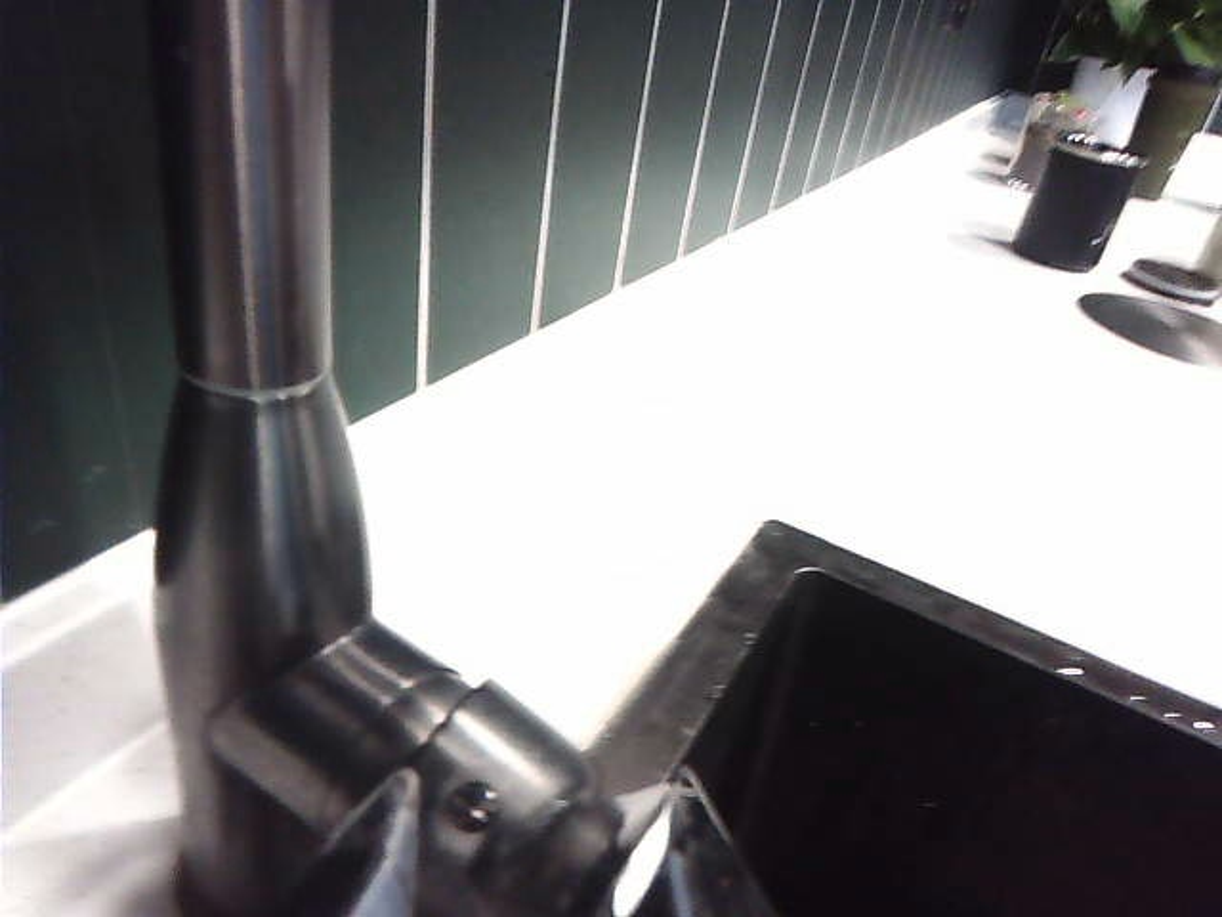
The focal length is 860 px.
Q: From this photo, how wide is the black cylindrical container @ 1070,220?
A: 74 millimeters
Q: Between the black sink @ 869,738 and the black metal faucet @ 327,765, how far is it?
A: 280 millimeters
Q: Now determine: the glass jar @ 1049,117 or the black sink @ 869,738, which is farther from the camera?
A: The glass jar
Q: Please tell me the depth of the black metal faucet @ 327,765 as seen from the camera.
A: 157 millimeters
